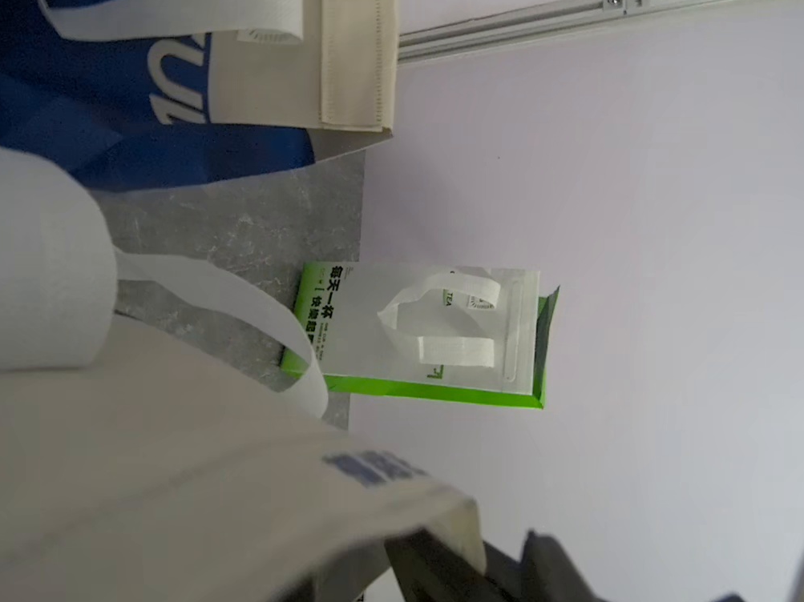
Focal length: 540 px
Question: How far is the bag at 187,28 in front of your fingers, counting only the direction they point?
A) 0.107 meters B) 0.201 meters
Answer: B

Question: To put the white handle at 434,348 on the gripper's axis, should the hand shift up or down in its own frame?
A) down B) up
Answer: A

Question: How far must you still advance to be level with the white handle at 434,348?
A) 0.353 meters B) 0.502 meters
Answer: A

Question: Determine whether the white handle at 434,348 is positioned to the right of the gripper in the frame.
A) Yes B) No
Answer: A

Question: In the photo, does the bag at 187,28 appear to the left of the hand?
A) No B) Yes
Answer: B

